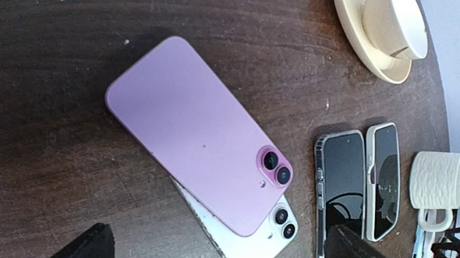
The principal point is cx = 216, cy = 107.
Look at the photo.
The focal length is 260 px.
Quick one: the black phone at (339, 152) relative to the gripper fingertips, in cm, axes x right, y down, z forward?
(12.1, -0.9, 14.8)
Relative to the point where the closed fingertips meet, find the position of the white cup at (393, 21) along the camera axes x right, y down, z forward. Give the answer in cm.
(19.9, -15.2, 15.0)
